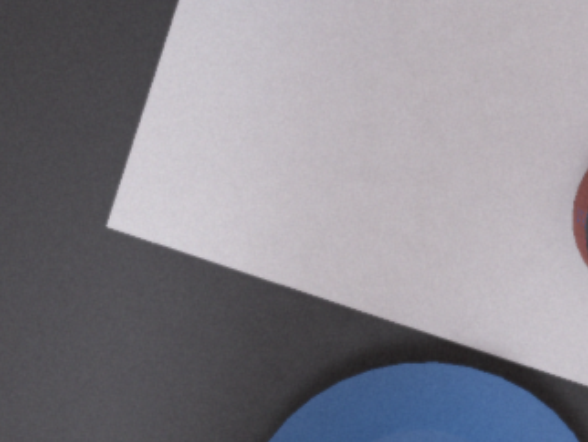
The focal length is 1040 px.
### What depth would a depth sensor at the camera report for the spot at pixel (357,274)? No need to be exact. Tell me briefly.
Roughly 20 inches.

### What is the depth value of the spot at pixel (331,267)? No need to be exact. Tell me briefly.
Looks like 20 inches.

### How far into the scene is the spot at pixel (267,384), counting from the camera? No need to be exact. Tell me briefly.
20 inches, roughly.

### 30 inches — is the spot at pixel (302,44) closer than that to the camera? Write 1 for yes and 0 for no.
1

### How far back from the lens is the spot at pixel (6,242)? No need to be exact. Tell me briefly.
Depth: 20 inches.

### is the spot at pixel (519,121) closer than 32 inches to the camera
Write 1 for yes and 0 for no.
1

